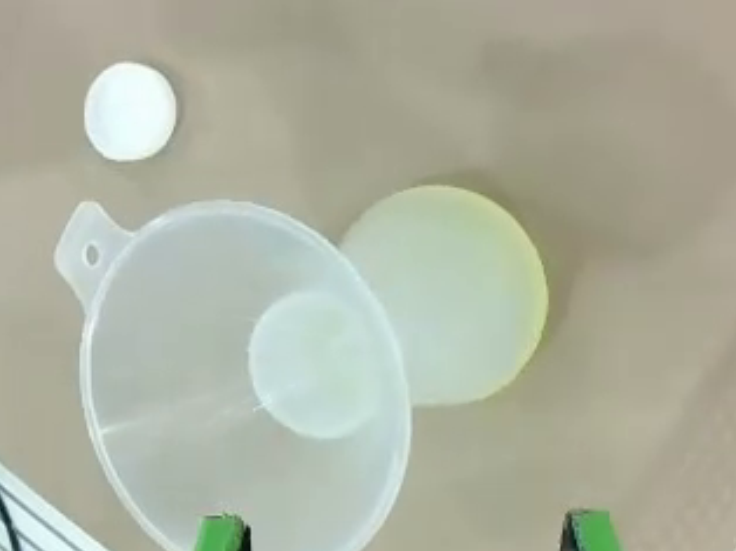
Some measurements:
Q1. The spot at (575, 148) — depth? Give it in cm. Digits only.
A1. 38.4

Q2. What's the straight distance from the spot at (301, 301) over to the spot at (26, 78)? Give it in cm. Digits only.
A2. 31.9

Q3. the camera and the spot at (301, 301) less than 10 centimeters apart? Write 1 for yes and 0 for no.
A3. 0

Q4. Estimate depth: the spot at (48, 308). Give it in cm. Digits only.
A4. 48.6

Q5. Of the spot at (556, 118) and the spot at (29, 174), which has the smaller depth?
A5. spot at (556, 118)

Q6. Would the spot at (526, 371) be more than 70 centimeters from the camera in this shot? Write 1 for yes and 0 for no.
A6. 0

